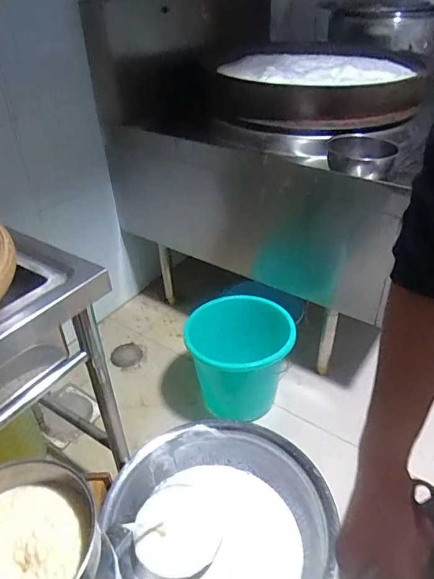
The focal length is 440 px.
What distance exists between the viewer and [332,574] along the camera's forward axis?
0.975 meters

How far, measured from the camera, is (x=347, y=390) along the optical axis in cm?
158.5

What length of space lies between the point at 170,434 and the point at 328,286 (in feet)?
2.234

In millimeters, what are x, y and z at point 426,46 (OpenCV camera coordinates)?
(762, -884, 1614)

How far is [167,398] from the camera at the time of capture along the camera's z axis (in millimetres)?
1549

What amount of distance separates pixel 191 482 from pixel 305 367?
1.979 ft

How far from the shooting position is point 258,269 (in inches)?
53.25

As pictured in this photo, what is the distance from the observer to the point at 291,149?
133.0 cm

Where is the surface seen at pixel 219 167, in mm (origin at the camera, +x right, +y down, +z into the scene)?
(7, -406, 1479)

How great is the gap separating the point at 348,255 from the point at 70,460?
3.589ft

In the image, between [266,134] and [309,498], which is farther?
[266,134]

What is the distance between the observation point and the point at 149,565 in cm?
106.9

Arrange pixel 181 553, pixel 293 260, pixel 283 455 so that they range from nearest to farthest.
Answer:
1. pixel 181 553
2. pixel 283 455
3. pixel 293 260

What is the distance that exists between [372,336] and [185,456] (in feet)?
2.488

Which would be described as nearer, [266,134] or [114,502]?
[114,502]

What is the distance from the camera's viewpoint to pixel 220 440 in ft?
4.268

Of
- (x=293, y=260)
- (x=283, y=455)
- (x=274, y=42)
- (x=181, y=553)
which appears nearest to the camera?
(x=181, y=553)

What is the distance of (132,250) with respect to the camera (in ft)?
6.105

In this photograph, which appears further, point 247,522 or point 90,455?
point 90,455

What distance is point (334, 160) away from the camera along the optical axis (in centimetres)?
115.0

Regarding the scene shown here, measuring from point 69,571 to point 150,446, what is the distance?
631 millimetres

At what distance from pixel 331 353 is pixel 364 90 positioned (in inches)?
32.76

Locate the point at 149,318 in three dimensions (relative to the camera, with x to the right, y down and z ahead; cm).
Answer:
(-29.4, 12.5, 192.2)
